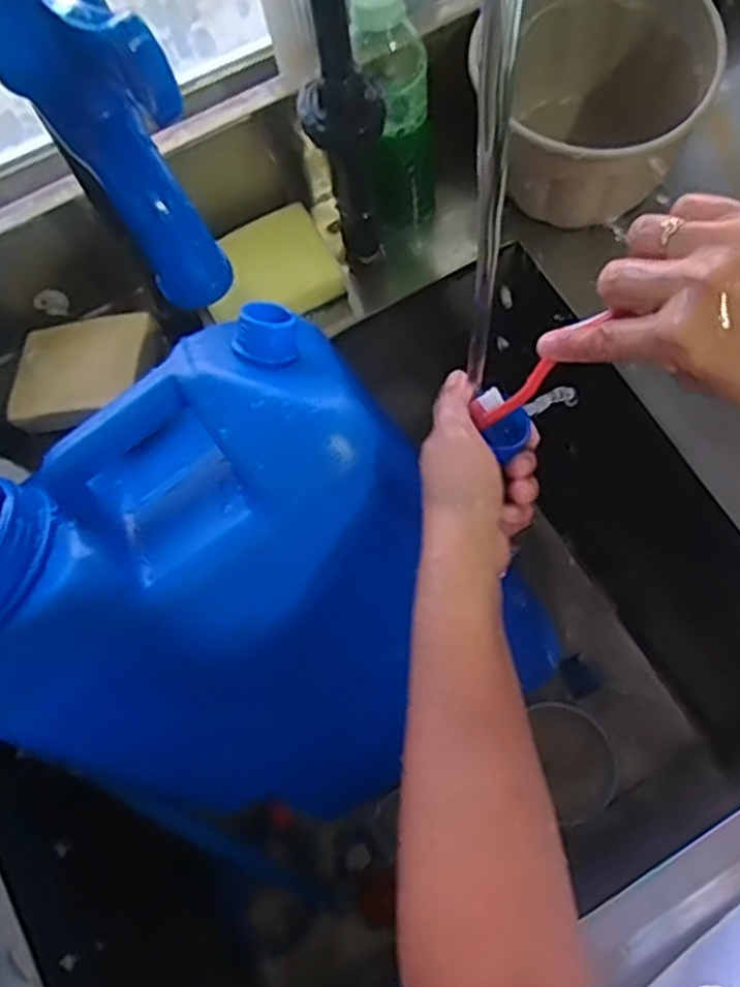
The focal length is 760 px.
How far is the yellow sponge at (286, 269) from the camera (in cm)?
58.0
